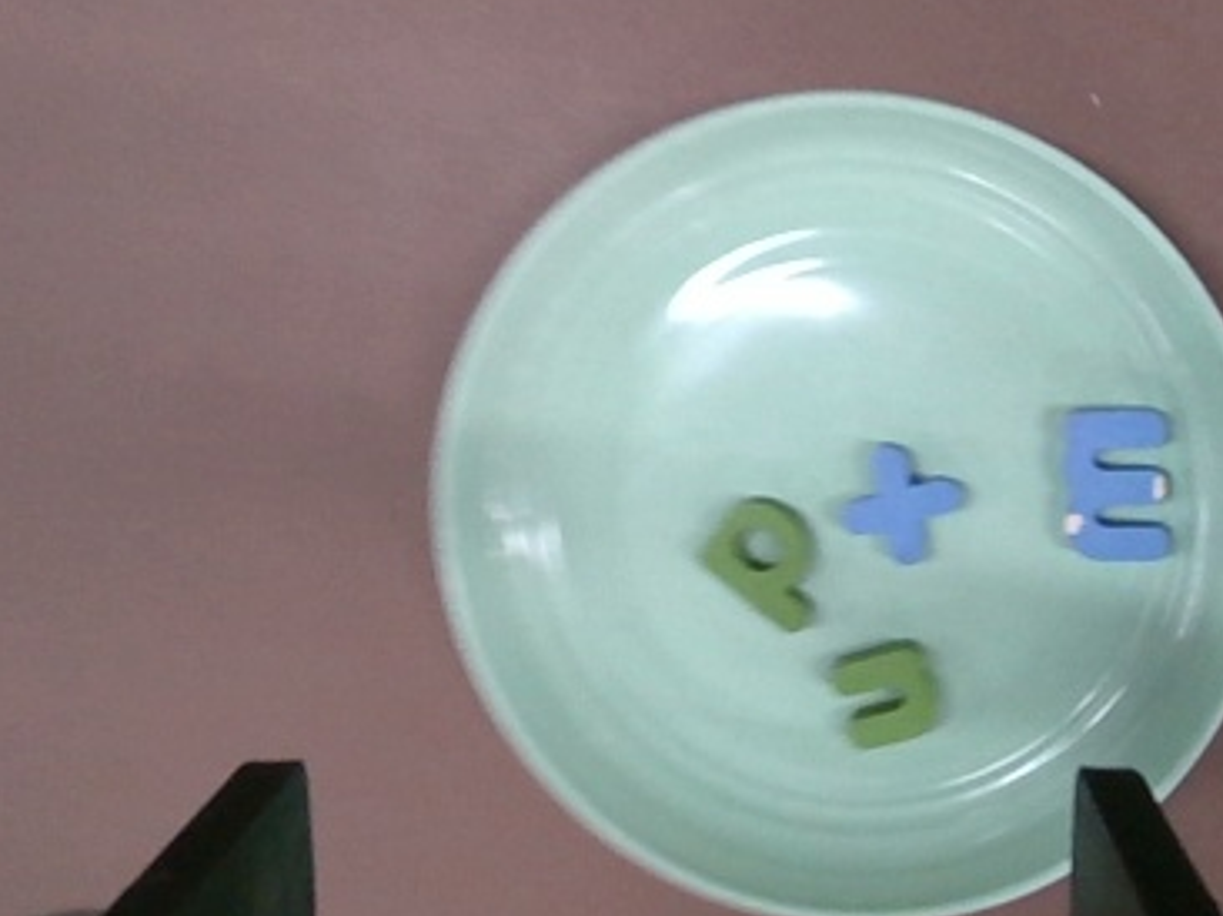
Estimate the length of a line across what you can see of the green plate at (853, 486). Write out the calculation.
Actual span ≈ 20.0 cm
Edge pixels: (529, 761), (1175, 247)
Apparent span = √((1175 - 529)² + (761 - 247)²) = 826 px
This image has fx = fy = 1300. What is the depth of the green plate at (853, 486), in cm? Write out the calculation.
Distance from the camera = focal length × actual span / apparent span = 1300 × 20.0 / 826 = 31.5 cm
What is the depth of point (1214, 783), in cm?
32.2
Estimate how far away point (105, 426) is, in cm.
36.4
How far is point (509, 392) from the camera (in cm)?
32.6
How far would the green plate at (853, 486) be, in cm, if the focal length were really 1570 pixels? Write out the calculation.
Distance from the camera = focal length × actual span / apparent span = 1570 × 20.0 / 826 = 38.0 cm
